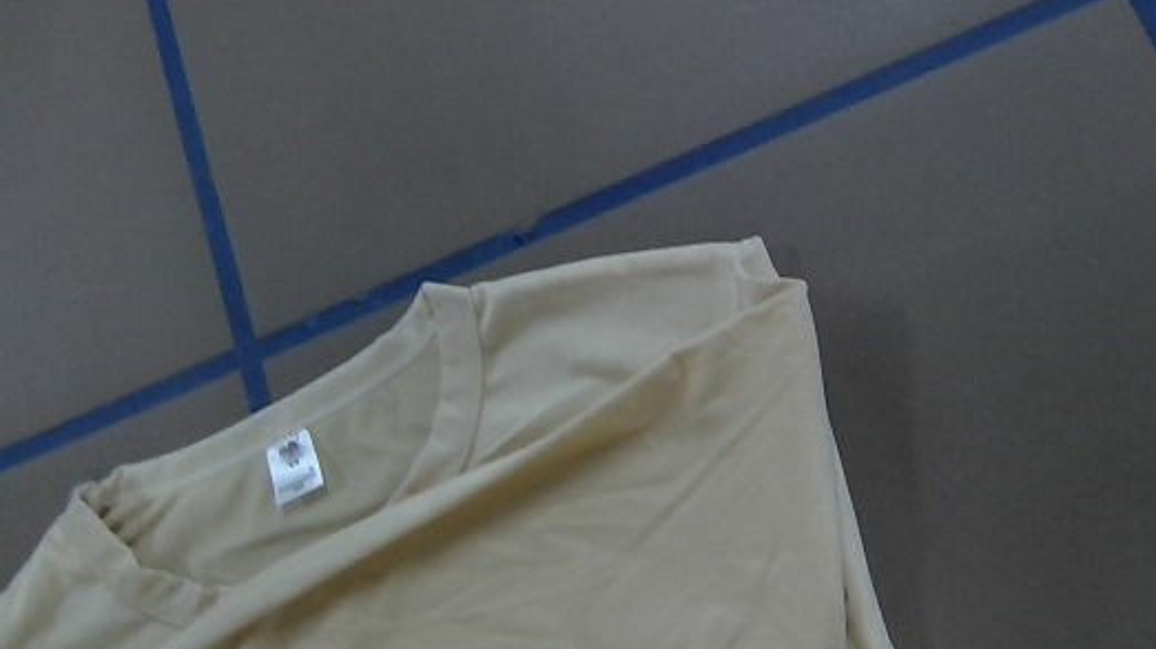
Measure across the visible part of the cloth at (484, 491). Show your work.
True span ≈ 31.4 cm
Edges: (75, 494), (845, 490)
Span in the image = √((845 − 75)² + (494 − 490)²) = 770 px
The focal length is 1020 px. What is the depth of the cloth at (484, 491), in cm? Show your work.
Depth = focal length × true span ÷ span in the image = 1020 × 31.4 ÷ 770 = 41.6 cm
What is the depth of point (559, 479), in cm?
39.4
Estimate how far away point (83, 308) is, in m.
0.45
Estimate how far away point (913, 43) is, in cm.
41.3
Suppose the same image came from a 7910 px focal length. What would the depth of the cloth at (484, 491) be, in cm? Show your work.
Depth = focal length × true span ÷ span in the image = 7910 × 31.4 ÷ 770 = 322.6 cm
